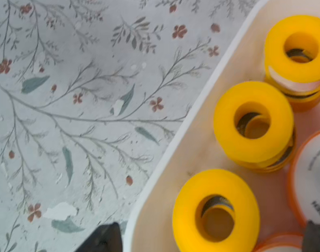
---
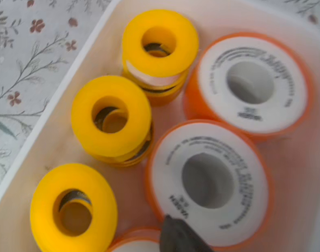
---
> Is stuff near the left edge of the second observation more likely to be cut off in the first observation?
no
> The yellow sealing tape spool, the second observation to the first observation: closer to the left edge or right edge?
right edge
